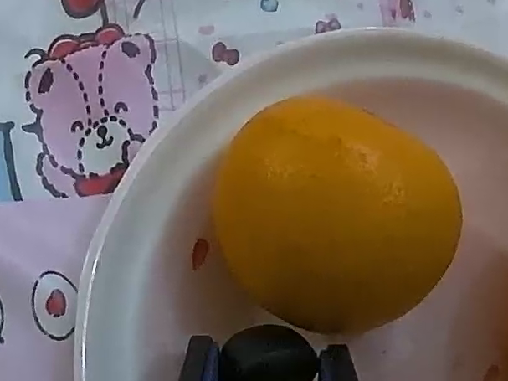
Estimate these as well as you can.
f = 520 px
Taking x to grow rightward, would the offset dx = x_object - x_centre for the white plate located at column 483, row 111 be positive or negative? positive
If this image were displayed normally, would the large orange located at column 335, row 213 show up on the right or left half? right
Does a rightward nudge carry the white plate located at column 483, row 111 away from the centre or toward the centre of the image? away from the centre
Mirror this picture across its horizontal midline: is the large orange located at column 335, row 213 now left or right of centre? right
